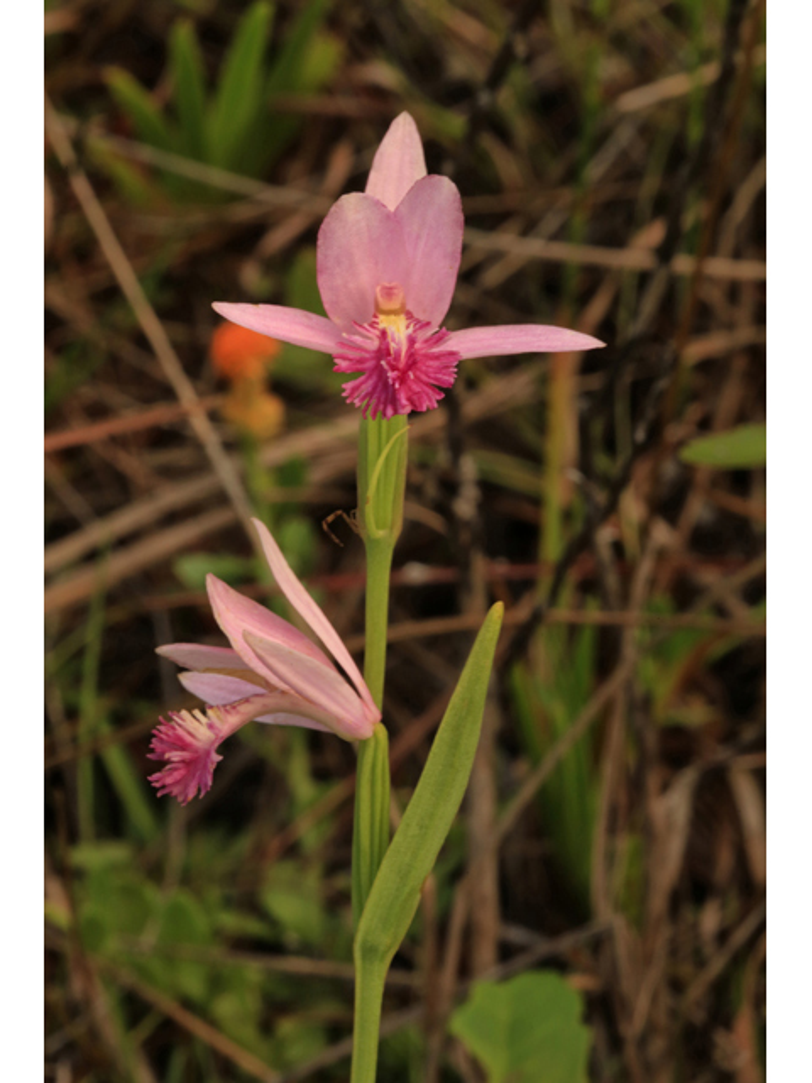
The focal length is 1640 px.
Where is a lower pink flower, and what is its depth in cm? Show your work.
Location: (257, 682)
Endpoints: (149, 777), (329, 621)
Span in the image = sqrt((329 - 149)^2 + (777 - 621)^2) = 238 px
Physical span: about 2.8 cm
Distance from the camera = focal length * physical span / span in the image = 1640 * 2.8 / 238 = 19.3 cm
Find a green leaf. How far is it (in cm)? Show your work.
Location: (430, 809)
Endpoints: (359, 968), (501, 603)
Span in the image = sqrt((501 - 359)^2 + (968 - 603)^2) = 392 px
Physical span: about 4.5 cm
Distance from the camera = focal length * physical span / span in the image = 1640 * 4.5 / 392 = 18.8 cm
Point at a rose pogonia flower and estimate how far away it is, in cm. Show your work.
Location: (396, 290)
Endpoints: (389, 127), (416, 408)
Span in the image = sqrt((416 - 389)^2 + (408 - 127)^2) = 282 px
Physical span: about 3.3 cm
Distance from the camera = focal length * physical span / span in the image = 1640 * 3.3 / 282 = 19.2 cm
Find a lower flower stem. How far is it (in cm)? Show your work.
Location: (379, 738)
Endpoints: (356, 924), (383, 538)
Span in the image = sqrt((383 - 356)^2 + (924 - 538)^2) = 387 px
Physical span: about 4.5 cm
Distance from the camera = focal length * physical span / span in the image = 1640 * 4.5 / 387 = 19.1 cm
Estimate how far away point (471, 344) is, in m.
0.19
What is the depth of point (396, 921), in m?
0.19
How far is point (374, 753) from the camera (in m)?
0.19
